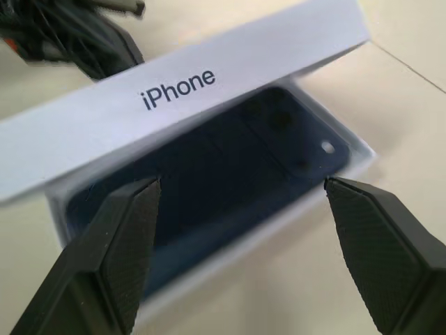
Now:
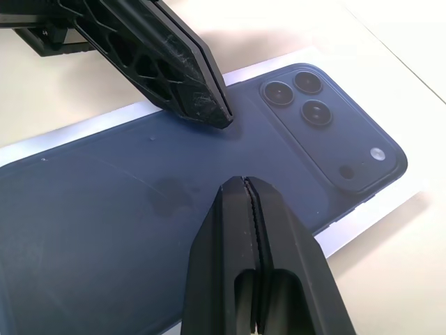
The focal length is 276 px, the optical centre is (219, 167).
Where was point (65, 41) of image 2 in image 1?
moved
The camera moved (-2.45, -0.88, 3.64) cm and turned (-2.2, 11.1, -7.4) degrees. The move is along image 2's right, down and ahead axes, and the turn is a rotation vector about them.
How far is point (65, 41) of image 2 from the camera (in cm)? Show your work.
Match in image 1: it moved, so can't triangulate
Estimated depth ~ 11.6 cm
